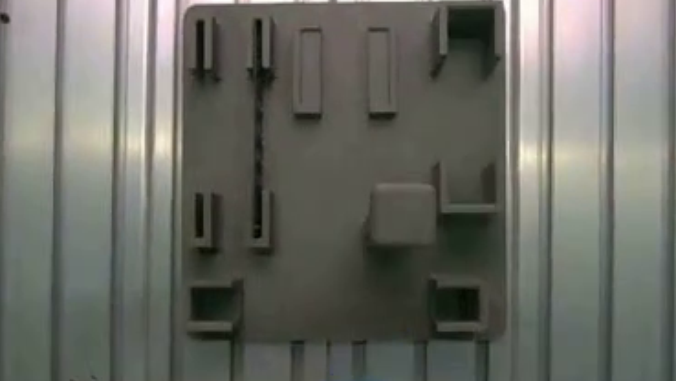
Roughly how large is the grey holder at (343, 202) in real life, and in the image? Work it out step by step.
Real size ≈ 21.6 cm
Edge pixels: (342, 4), (342, 339)
Size in the image = 339 - 4 = 335 px
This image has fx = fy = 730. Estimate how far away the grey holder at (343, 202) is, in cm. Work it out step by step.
Depth = focal length · real size / size in the image = 730 · 21.6 / 335 = 47.1 cm
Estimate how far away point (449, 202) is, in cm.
46.2
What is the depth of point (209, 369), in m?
0.475
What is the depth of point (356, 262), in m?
0.468
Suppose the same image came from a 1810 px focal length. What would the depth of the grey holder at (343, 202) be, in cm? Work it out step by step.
Depth = focal length · real size / size in the image = 1810 · 21.6 / 335 = 116.7 cm
